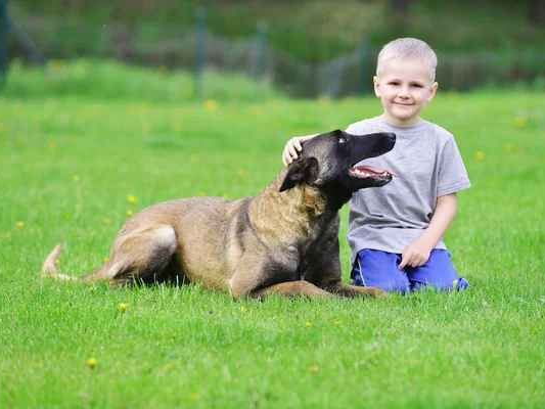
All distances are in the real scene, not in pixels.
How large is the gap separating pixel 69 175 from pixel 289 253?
5608mm

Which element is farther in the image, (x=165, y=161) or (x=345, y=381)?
(x=165, y=161)

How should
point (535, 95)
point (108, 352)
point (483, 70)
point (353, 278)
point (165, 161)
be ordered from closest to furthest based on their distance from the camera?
point (108, 352) < point (353, 278) < point (165, 161) < point (535, 95) < point (483, 70)

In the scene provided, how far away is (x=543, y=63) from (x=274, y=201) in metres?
23.2

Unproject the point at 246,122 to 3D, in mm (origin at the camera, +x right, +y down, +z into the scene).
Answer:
(-512, -1650, 14779)

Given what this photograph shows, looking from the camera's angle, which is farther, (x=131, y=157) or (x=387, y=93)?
(x=131, y=157)

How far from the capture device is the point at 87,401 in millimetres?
3127

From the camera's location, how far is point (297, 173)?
15.8 feet

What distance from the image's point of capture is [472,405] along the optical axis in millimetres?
2961

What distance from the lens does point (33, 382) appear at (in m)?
3.34

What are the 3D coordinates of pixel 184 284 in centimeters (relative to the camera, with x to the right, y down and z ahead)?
(-61, 56, 515)

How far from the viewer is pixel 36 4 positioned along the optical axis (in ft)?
105

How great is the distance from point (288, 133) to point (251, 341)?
10.3m

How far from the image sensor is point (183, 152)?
12040 millimetres

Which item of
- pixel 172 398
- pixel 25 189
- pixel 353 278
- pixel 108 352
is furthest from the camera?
pixel 25 189

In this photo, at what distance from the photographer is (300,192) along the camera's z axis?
488 cm

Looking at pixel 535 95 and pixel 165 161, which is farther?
pixel 535 95

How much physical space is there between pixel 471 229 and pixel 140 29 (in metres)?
17.7

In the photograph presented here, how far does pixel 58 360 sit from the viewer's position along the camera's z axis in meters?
3.66

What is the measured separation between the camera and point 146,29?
74.4ft

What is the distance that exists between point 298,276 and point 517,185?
4889 mm

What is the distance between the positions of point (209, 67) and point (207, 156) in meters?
10.9

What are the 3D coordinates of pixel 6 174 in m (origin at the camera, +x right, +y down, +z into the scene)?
(-3.46, -0.39, 9.58)
